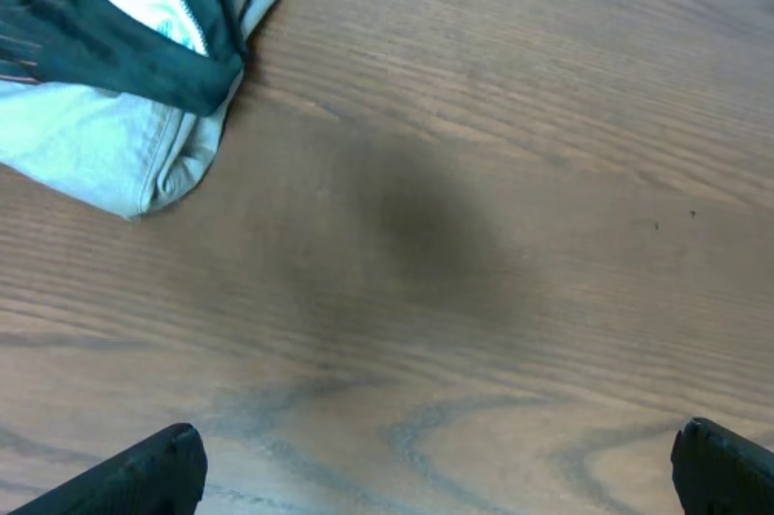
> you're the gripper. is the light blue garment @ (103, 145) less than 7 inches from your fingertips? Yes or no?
no
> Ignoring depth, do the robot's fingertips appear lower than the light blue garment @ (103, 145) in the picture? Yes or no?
yes
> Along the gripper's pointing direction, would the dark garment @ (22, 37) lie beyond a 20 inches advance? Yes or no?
no
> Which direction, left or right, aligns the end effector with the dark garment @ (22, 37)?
left
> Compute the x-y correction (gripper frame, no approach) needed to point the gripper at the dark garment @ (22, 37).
8.7 inches to the left and 2.7 inches up
